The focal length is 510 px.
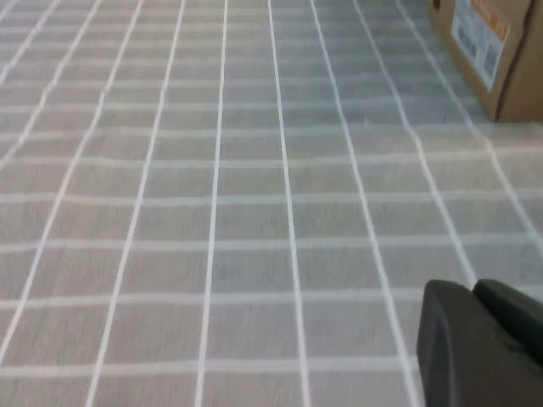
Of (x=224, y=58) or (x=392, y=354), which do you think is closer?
(x=392, y=354)

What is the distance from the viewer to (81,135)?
1.297 ft

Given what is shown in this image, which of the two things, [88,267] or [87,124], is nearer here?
[88,267]

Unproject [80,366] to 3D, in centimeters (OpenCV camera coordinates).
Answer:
(-9.1, 7.3, 25.0)

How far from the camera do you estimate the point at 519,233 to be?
12.35 inches

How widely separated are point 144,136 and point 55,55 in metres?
0.175

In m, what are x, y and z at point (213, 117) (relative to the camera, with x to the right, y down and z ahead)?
(-0.044, -0.078, 0.411)

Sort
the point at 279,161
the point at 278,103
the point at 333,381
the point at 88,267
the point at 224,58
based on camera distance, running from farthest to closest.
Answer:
the point at 224,58 > the point at 278,103 > the point at 279,161 > the point at 88,267 > the point at 333,381

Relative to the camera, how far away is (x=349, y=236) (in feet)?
1.026

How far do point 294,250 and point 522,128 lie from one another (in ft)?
0.706

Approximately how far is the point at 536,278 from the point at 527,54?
0.544 ft

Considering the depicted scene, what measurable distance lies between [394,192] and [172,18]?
13.55 inches

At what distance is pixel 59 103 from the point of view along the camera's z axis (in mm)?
431

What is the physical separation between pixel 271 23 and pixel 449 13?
176mm

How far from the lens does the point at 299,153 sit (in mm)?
375

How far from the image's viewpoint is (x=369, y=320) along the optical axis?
26.8 cm

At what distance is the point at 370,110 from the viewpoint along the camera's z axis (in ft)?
1.360

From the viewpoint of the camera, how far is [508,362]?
80 mm

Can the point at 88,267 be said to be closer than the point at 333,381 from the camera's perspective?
No

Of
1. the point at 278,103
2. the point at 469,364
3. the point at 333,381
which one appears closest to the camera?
the point at 469,364

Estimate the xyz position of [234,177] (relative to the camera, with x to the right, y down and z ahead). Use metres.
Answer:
(-0.024, -0.026, 0.356)

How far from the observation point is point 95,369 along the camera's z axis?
24.9 centimetres

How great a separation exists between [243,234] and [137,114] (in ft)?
0.541
